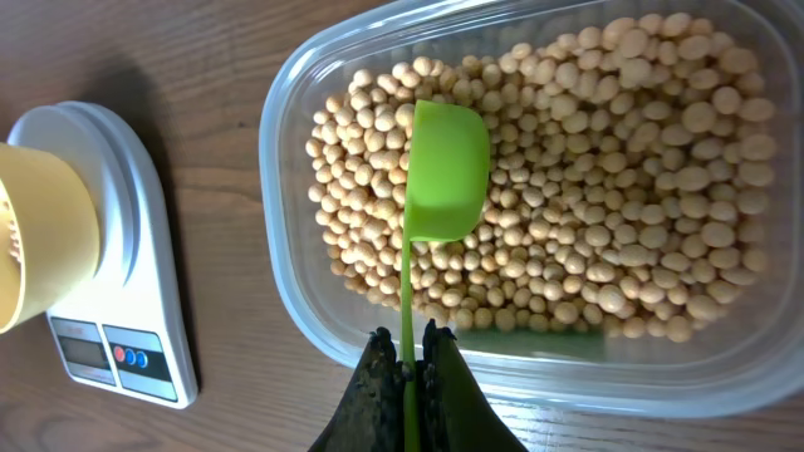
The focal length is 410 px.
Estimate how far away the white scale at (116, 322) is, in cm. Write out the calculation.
True span: about 21.8 cm
Opposite edges: (72, 102), (135, 397)
Span in the image = sqrt((135 - 72)^2 + (397 - 102)^2) = 302 px
Depth = focal length * true span / span in the image = 410 * 21.8 / 302 = 29.6 cm
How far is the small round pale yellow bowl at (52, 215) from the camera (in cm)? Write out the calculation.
True span: about 9.3 cm
Opposite edges: (49, 153), (49, 306)
Span in the image = 306 - 153 = 153 px
Depth = focal length * true span / span in the image = 410 * 9.3 / 153 = 24.9 cm
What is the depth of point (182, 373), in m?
0.281
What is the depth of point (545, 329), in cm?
13.3
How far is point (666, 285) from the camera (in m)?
0.115
